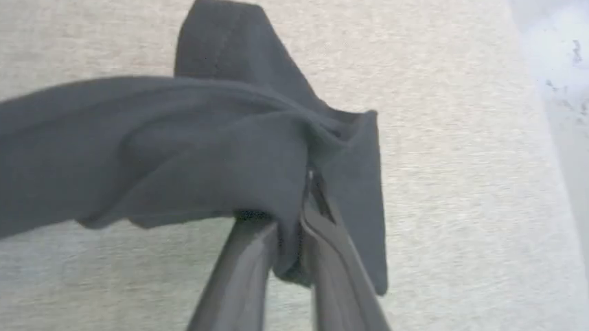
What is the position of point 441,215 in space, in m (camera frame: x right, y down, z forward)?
(0.083, 0.028, 0.199)

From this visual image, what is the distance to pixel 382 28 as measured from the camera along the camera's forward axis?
0.742 ft

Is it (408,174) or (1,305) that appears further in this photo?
(408,174)

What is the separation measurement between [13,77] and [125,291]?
0.102m

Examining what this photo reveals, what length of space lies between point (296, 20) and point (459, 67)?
128mm

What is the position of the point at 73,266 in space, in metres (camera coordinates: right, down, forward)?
(-0.084, 0.039, 0.127)

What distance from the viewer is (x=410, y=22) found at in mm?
240

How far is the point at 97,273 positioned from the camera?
0.129 metres

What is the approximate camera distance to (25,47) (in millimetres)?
137

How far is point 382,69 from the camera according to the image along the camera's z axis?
0.214 meters

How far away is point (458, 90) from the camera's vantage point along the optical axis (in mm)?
237

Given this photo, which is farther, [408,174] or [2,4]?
[408,174]

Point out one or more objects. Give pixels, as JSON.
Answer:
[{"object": "garment", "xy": [145, 153]}]

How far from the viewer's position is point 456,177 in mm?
211

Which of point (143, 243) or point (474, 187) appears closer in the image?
point (143, 243)

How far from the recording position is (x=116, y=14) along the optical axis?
0.156 meters

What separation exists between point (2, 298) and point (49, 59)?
0.098m

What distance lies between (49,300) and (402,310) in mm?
153
